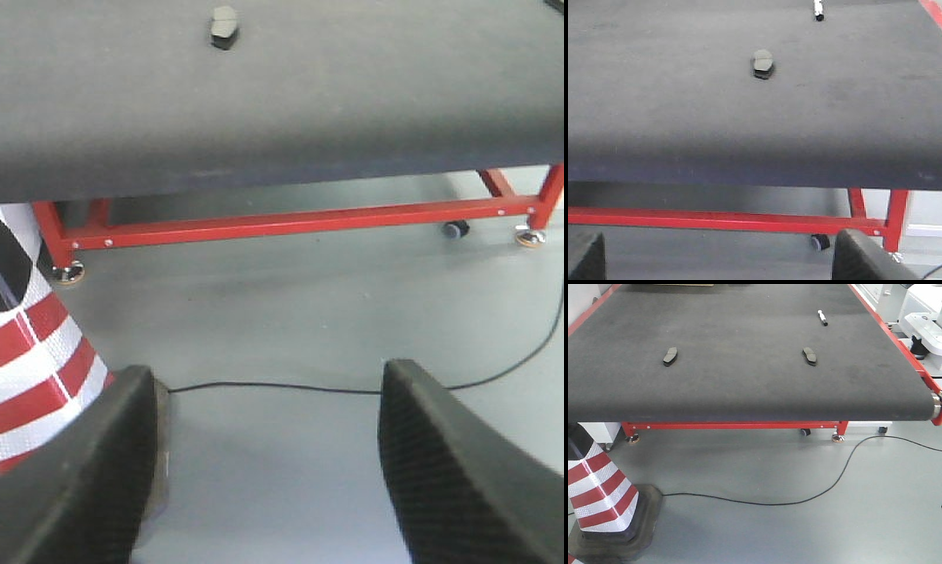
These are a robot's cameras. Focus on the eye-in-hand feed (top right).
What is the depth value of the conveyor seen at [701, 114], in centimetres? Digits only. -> 71.7
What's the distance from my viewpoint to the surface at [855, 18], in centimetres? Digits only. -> 107.7
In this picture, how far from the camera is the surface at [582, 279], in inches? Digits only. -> 3.9
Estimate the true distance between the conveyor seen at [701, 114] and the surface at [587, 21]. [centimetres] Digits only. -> 61.3
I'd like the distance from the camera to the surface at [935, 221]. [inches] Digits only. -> 63.5
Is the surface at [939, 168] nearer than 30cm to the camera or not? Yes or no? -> no
